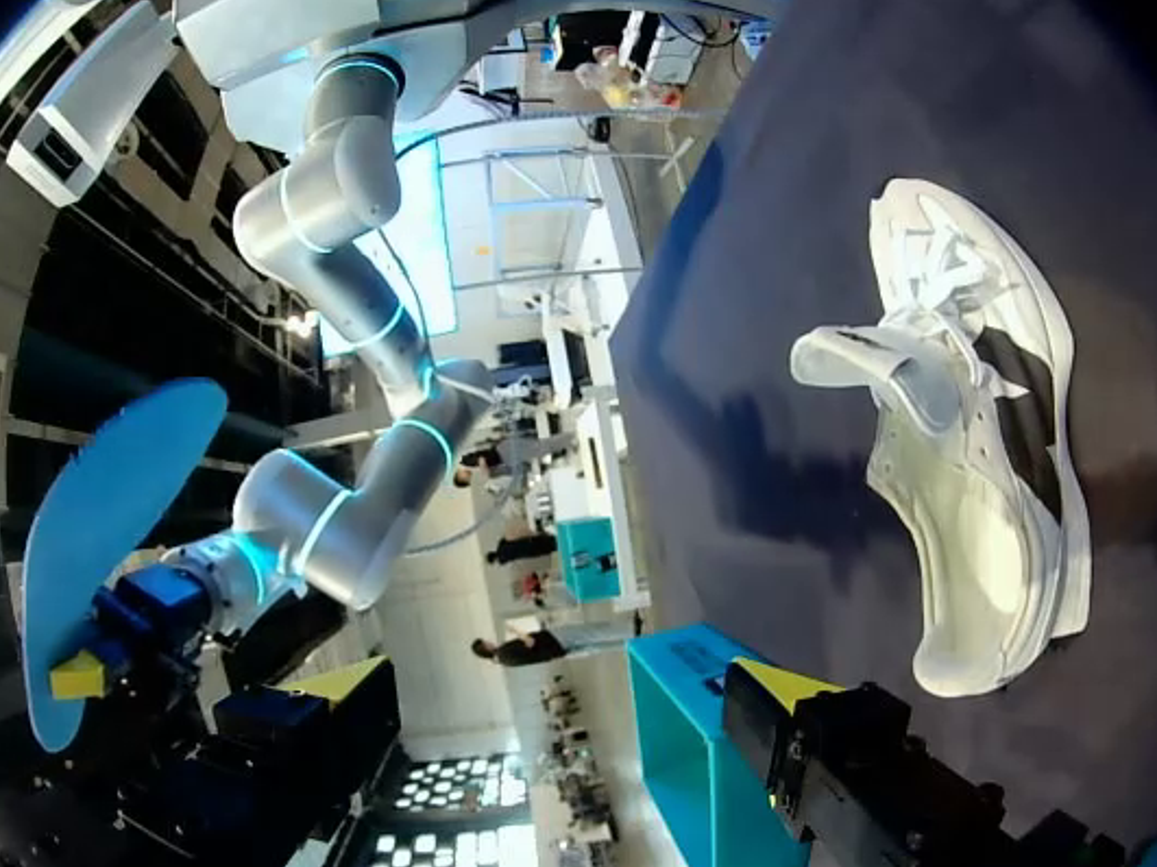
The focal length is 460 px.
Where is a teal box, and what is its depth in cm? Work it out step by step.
Position in the image: (582, 536)
Opposite edges: (582, 520), (593, 600)
Apparent span = √((593 - 582)² + (600 - 520)²) = 81 px
Real span ≈ 29.0 cm
Distance = focal length · real span / apparent span = 460 · 29.0 / 81 = 164.7 cm
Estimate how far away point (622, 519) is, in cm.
155.1
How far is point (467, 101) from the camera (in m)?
2.216
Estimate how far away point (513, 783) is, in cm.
639.3
